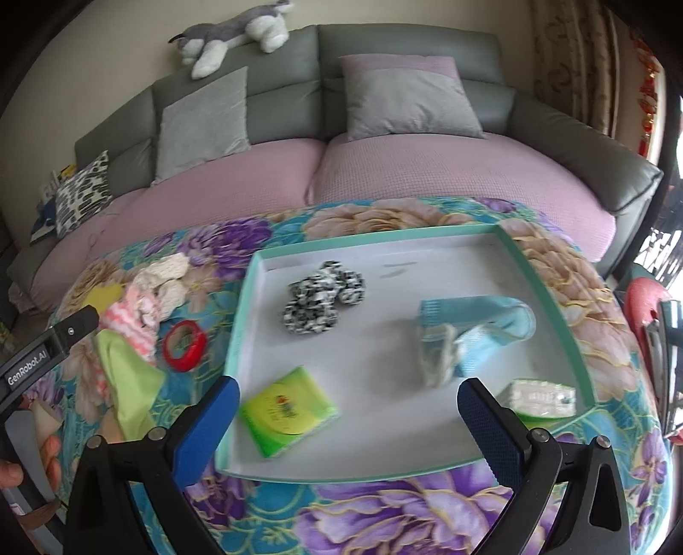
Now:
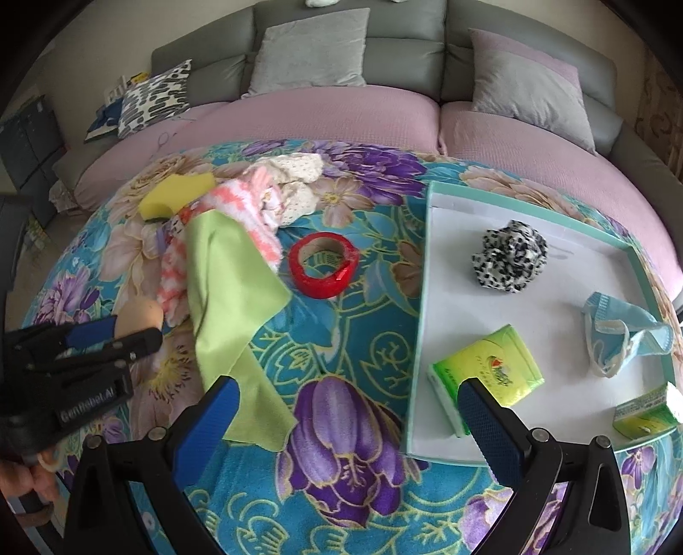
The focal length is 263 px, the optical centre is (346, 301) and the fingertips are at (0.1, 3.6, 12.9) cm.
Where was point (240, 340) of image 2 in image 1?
[143, 409]
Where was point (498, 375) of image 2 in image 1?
[284, 410]
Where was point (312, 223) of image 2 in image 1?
[183, 313]
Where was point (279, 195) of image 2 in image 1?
[152, 299]
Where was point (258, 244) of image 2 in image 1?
[133, 345]
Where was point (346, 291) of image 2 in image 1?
[200, 362]
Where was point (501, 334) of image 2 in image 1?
[291, 374]
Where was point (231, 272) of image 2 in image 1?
[126, 365]
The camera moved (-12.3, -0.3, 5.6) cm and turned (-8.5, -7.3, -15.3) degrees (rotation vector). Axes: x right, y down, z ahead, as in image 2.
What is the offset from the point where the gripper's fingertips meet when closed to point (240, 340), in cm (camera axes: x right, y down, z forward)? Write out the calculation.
In image 1: (143, 409)
Lens distortion: too large to triangulate
Estimated depth ≈ 17.0 cm
Right of the camera ≈ -7.3 cm
Down from the camera ≈ 2.7 cm
Offset = (right, down, depth) - fingertips = (-7.3, 2.7, 17.0) - (0.1, 3.6, 12.9) = (-7.4, -0.9, 4.1) cm
Between the fingers? no
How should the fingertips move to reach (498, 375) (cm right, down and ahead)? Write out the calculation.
In image 1: (284, 410)
Lens distortion: too large to triangulate
Estimated depth ≈ 12.8 cm
Right of the camera ≈ 8.7 cm
Down from the camera ≈ 4.3 cm
Offset = (right, down, depth) - fingertips = (8.7, 4.3, 12.8) - (0.1, 3.6, 12.9) = (8.6, 0.7, -0.1) cm
Between the fingers? no
